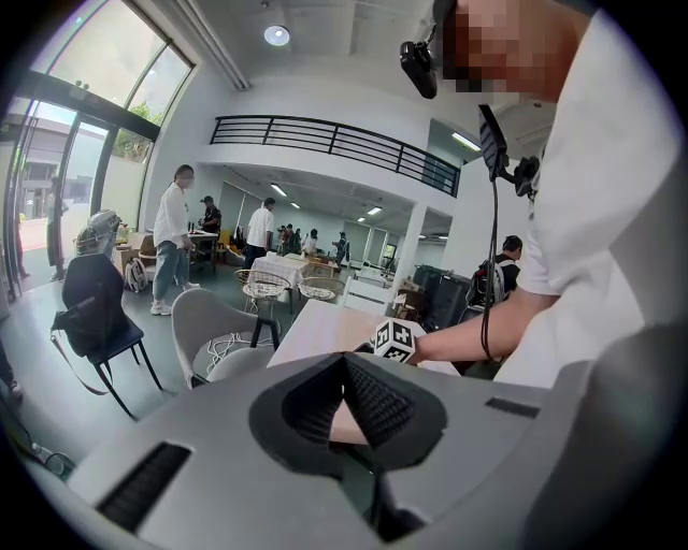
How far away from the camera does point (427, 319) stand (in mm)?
2381

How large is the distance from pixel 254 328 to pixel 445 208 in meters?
4.22

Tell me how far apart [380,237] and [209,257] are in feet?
17.91

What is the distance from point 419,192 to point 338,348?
3.74 metres

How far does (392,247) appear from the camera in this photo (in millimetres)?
5757

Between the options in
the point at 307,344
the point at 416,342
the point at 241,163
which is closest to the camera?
the point at 416,342

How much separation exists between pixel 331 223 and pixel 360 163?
3.50 metres

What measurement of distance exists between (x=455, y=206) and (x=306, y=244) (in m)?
3.87

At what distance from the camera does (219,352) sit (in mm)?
1116

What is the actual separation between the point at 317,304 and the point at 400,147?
394.6 centimetres

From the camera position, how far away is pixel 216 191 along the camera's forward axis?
360.8 cm

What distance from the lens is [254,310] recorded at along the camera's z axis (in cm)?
207.5

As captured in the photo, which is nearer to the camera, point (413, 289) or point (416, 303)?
point (416, 303)

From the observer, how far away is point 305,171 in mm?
2926

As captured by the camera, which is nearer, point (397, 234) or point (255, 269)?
point (255, 269)

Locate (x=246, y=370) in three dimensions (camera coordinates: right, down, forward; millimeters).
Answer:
(-485, 488, 675)

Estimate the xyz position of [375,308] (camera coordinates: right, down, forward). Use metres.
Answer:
(0.261, 0.284, 1.267)

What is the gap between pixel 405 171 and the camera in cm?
315.8

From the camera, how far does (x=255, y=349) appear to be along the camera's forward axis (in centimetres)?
82.7

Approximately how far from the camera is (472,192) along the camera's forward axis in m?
2.68

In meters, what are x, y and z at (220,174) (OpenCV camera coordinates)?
(-3.457, -2.810, 3.514)

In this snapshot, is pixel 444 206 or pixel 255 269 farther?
pixel 444 206

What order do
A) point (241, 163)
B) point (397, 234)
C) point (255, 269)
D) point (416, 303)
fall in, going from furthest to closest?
point (397, 234)
point (241, 163)
point (416, 303)
point (255, 269)
